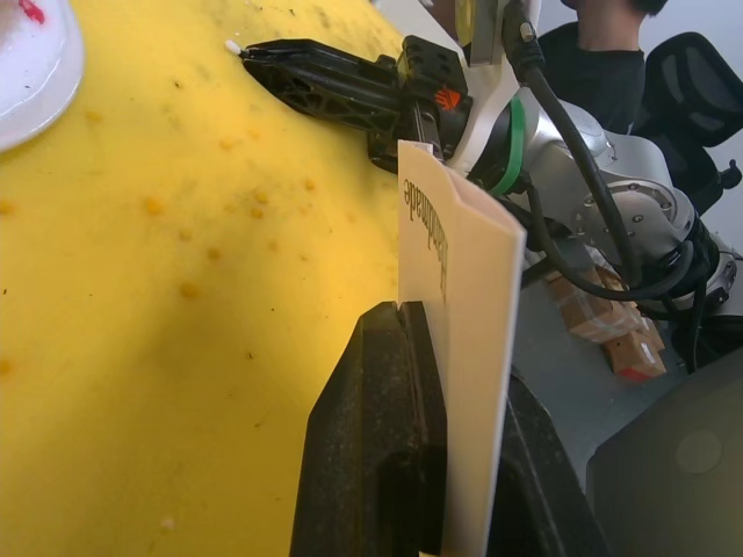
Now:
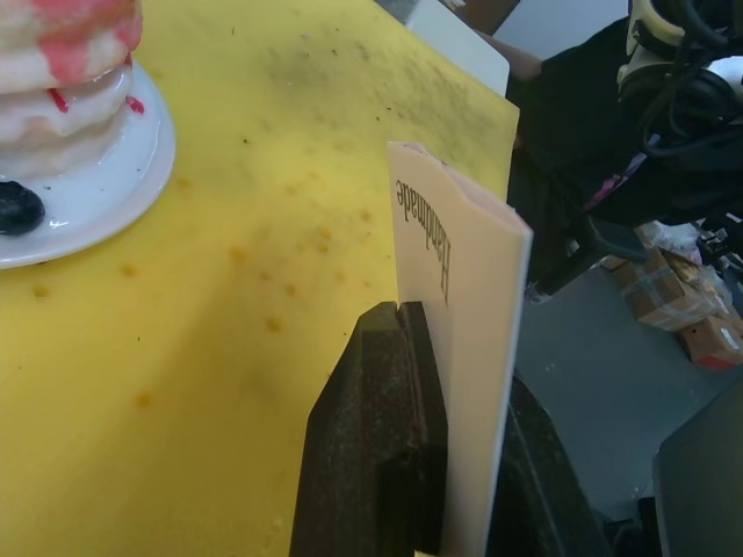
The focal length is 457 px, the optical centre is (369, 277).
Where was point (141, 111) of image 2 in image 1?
[40, 21]
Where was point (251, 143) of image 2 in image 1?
[183, 87]
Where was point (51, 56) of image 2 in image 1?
out of view
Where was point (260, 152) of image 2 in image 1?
[194, 99]
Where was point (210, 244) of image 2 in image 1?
[119, 190]
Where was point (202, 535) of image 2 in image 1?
[62, 541]
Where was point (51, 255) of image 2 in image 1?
out of view
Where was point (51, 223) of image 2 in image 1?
out of view
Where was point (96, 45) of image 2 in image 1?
out of view
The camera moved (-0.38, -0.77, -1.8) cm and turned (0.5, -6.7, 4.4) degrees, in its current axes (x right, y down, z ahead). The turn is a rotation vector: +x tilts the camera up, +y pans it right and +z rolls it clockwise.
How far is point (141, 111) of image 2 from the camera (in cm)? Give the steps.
Match in image 1: (40, 21)
Lens distortion: small
With the camera's turn undone = (40, 21) rotated by (-0.5, 6.7, -4.4) degrees = (100, 67)
Disparity in y = 67 - 111 = -44 px
Pixels from centre = 67 - 277 = -210 px
Depth = (focal length * move down - pixels from centre * move ahead) / disparity = (457 * (-0.77) - (-210) * (-1.8)) / (-44) = (-351.89 - 378) / (-44) = -729.89 / (-44) = 16.6 cm
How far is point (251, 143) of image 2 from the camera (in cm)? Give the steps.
Match in image 1: (183, 87)
Lens distortion: small
With the camera's turn undone = (183, 87) rotated by (-0.5, 6.7, -4.4) degrees = (230, 111)
Disparity in y = 111 - 143 = -32 px
Pixels from centre = 111 - 277 = -166 px
Depth = (focal length * move down - pixels from centre * move ahead) / disparity = (457 * (-0.77) - (-166) * (-1.8)) / (-32) = (-351.89 - 298.8) / (-32) = -650.69 / (-32) = 20.3 cm
